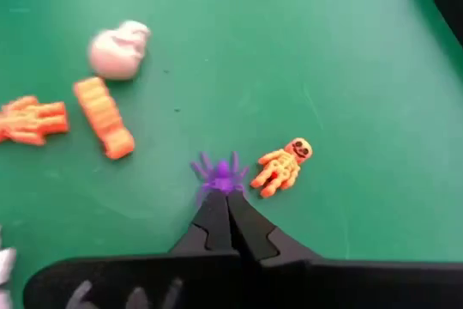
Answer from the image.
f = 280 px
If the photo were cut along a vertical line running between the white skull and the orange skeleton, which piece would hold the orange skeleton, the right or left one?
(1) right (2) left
1
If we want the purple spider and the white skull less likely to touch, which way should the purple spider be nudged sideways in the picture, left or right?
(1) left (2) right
2
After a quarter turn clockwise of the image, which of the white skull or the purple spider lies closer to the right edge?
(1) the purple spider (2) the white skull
2
